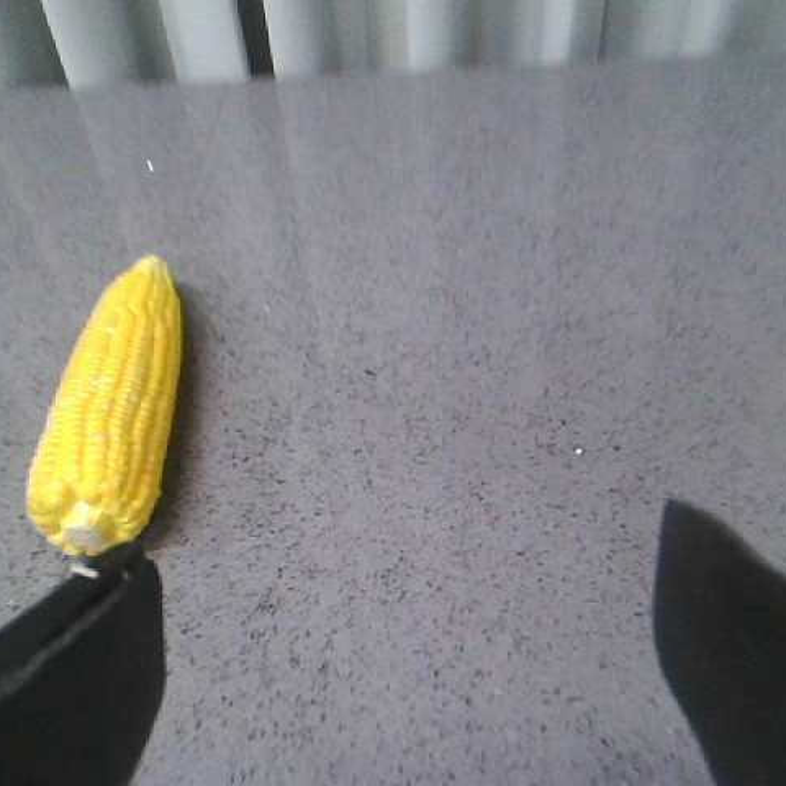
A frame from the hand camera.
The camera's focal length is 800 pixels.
How far should the jaws open to grab the corn? In inches, please. Write numbers in words. Two inches
what is distance of the corn to the camera
In inches, please. Write numbers in words. Twelve inches
